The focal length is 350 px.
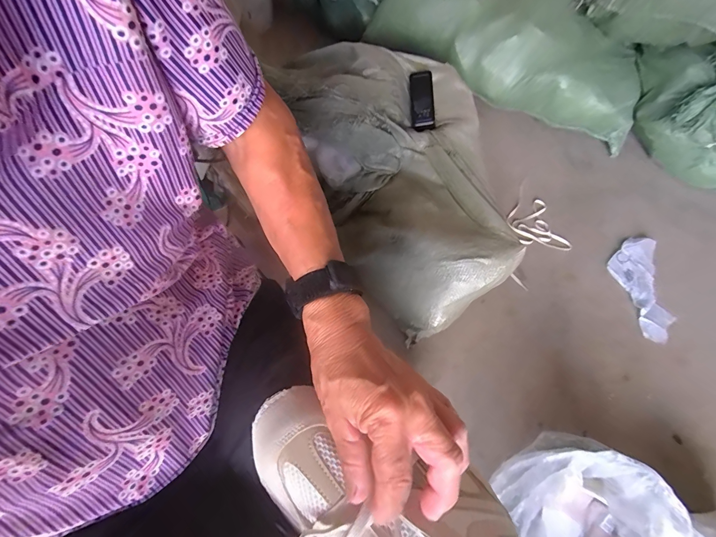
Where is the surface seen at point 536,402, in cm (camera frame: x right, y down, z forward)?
(37.6, 28.2, 73.6)

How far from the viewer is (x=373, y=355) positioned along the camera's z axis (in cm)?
24.4

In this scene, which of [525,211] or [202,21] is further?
[525,211]

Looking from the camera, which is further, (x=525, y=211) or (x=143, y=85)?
(x=525, y=211)

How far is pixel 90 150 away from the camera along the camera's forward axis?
0.638 feet

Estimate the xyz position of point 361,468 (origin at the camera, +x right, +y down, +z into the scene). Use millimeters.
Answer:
(2, 133, 232)

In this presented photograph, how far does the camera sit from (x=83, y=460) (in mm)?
205

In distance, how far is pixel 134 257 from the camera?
0.219m

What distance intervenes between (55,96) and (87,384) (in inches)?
6.09

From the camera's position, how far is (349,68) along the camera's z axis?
2.505 ft

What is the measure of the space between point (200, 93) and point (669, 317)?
105.1 centimetres

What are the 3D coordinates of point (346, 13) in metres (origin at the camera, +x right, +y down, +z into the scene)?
(-0.043, -0.926, 1.265)

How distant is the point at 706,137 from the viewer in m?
0.982

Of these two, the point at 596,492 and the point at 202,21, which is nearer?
the point at 202,21

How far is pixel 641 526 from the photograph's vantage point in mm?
433

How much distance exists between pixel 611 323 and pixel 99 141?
96.9 cm

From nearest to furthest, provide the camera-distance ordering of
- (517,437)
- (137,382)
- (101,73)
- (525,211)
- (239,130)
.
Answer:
(101,73), (137,382), (239,130), (517,437), (525,211)

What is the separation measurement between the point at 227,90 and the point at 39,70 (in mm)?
95

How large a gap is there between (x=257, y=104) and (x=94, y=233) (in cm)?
13.6

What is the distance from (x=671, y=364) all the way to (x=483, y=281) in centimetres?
51.1

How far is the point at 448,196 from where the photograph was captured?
29.77 inches

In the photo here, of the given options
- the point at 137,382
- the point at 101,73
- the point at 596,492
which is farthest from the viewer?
the point at 596,492

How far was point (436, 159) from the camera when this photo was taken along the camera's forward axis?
784 millimetres
